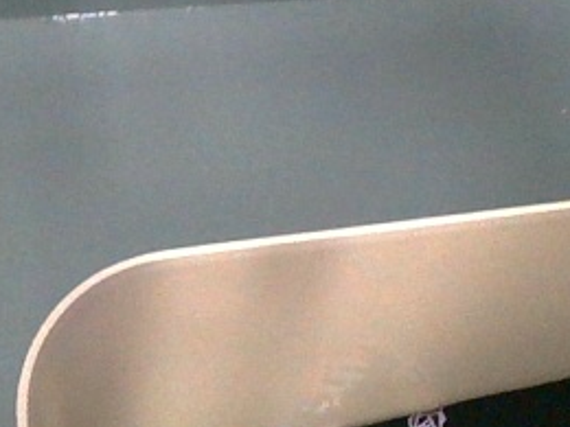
What depth does the camera see pixel (x=161, y=82) at? (in cm)
Answer: 67.0
Given pixel (x=226, y=22) and pixel (x=446, y=244), return the one closer to the camera.
Answer: pixel (x=446, y=244)
Estimate depth: the hamper at (x=400, y=298). (in cm)
Answer: 33.1
Pixel (x=503, y=371) or pixel (x=152, y=152): which one is farther away from the camera?
Answer: pixel (x=152, y=152)
At what distance from the camera does pixel (x=354, y=338) appear? (in cm)
Answer: 35.1
